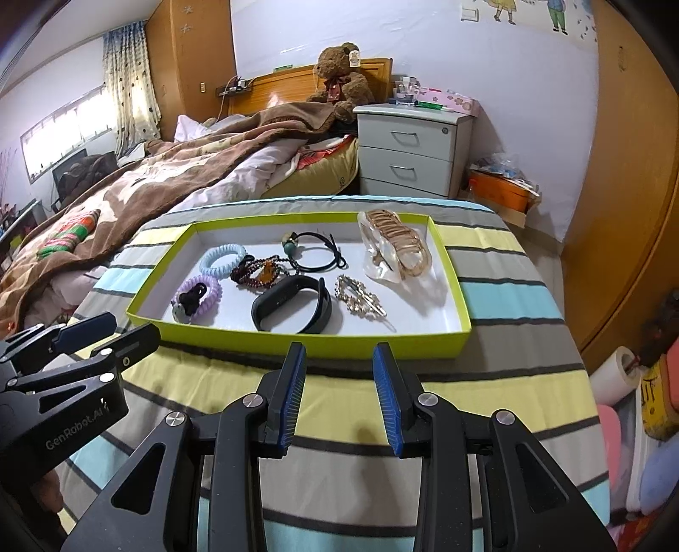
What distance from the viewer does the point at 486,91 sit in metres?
0.816

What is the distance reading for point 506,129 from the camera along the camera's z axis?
87.3 cm

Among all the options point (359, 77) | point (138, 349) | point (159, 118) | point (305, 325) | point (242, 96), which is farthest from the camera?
point (159, 118)

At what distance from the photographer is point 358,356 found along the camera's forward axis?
0.559 ft

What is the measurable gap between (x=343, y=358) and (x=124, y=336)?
0.141 meters

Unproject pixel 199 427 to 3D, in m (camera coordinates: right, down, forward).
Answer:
(-0.045, 0.046, 0.067)

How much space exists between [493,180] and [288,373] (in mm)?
1159

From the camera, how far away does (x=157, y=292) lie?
8.65 inches

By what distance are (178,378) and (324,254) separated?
0.180m

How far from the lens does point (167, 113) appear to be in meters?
1.591

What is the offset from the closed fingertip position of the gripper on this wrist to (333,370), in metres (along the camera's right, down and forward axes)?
(-0.004, 0.022, 0.043)

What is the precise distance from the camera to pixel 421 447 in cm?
6.4

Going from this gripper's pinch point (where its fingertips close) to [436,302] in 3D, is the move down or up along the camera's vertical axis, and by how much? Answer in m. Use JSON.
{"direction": "up", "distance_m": 0.022}

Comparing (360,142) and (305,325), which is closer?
(305,325)

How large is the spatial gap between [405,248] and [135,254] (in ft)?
1.245

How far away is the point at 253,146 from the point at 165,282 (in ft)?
2.214

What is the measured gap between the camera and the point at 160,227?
0.360m

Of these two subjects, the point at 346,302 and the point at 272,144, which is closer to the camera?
the point at 346,302

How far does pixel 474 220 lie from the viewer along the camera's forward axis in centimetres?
30.8

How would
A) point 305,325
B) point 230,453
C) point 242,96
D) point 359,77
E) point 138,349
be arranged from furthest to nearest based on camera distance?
point 242,96
point 359,77
point 305,325
point 138,349
point 230,453

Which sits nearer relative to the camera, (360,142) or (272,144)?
(272,144)

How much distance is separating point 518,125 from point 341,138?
2.777 ft

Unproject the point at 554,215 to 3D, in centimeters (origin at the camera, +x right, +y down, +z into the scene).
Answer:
(109.5, -35.6, 94.7)

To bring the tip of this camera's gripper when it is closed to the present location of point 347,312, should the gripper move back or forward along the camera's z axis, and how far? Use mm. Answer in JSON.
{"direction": "forward", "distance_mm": 78}

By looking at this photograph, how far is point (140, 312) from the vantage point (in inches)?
7.63

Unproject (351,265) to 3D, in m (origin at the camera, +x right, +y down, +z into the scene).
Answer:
(0.013, -0.019, 0.249)

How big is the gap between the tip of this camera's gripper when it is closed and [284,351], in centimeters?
5.9
